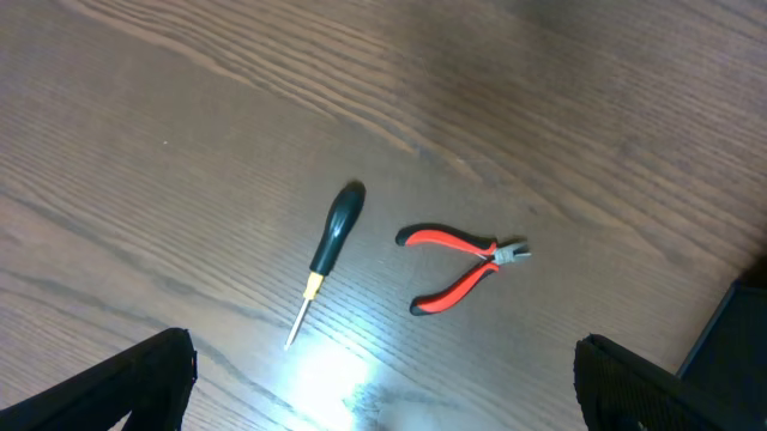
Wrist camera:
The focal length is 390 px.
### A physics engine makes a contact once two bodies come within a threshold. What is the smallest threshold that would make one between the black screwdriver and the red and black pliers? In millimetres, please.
36 millimetres

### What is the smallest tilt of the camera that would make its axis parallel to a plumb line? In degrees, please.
6°

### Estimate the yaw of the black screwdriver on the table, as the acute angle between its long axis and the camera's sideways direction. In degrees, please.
63°

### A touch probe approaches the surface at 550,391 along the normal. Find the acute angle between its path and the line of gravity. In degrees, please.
0°

